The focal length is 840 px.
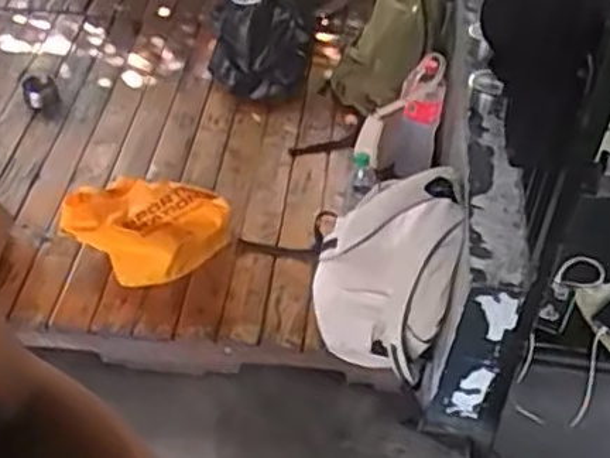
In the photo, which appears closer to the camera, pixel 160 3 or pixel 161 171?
pixel 161 171

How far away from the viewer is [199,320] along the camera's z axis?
178.1cm

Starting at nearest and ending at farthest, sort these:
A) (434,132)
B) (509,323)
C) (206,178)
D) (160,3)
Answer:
(509,323), (434,132), (206,178), (160,3)

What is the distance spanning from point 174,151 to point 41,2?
0.806 metres

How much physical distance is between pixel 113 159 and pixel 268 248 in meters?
0.549

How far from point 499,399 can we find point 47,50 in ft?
5.283

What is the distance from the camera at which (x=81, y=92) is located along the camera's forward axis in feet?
7.535

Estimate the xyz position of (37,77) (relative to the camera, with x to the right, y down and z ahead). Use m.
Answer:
(-0.734, -0.417, 2.300)

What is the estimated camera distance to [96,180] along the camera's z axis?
6.996 ft

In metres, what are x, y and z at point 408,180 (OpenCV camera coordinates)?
(0.212, -0.100, 1.715)

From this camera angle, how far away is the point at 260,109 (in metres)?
2.258

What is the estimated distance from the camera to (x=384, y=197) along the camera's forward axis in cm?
175.3

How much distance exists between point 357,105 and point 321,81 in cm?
20.8

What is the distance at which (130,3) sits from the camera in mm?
2586

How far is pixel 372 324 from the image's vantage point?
166.5 cm

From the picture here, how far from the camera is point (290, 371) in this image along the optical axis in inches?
69.86

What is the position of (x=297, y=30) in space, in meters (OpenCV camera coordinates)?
(-0.021, -0.530, 2.242)

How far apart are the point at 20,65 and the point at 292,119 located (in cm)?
81.7

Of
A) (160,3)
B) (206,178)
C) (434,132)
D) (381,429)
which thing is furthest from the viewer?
(160,3)

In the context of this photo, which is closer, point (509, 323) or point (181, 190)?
point (509, 323)

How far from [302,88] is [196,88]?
29.4 cm

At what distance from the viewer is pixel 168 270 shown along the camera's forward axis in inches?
71.04
